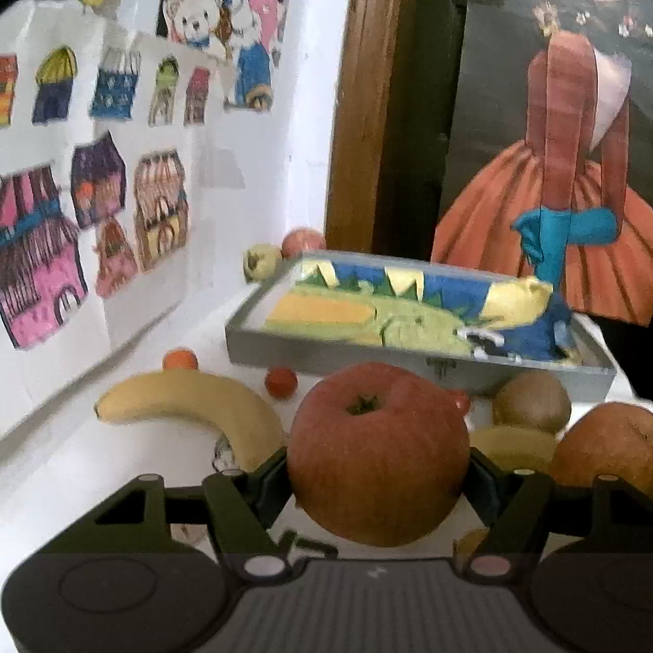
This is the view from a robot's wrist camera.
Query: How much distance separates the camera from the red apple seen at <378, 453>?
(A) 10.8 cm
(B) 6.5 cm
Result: (A) 10.8 cm
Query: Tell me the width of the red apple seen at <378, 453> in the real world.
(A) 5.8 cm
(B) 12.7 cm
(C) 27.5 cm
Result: (A) 5.8 cm
